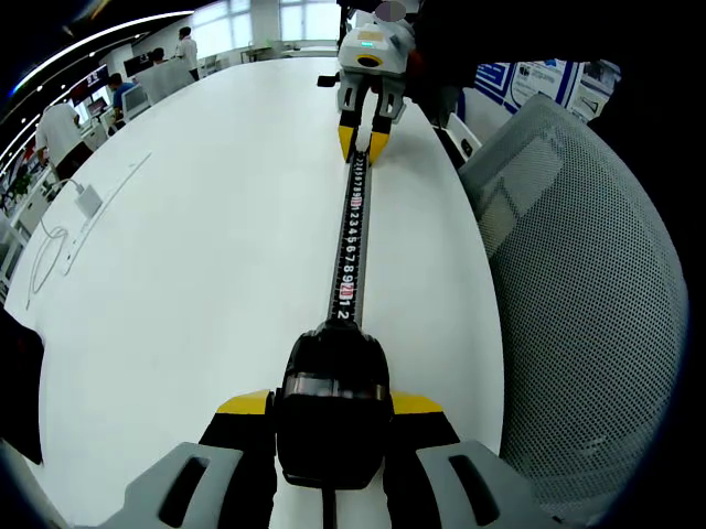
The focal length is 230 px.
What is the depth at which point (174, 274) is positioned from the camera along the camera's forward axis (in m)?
0.187

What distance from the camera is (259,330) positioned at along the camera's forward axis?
6.66 inches

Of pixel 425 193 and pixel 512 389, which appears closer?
pixel 512 389

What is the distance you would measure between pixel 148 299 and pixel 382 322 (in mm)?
220

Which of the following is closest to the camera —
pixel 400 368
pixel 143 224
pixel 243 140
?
pixel 400 368

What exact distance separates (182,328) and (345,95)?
313 mm

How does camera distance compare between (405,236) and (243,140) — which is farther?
(243,140)

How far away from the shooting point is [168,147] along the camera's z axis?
328 millimetres

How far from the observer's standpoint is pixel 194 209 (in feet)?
0.755

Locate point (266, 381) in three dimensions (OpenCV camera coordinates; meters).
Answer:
(-0.053, 0.073, 0.150)

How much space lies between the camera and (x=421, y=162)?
0.299 meters

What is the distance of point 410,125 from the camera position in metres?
0.376

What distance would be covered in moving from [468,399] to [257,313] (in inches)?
7.14

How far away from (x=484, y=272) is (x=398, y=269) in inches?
3.78

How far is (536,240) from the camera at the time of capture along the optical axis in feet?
0.605

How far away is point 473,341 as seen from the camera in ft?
0.567

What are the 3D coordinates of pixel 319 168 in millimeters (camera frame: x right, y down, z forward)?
(-28, -141, 272)
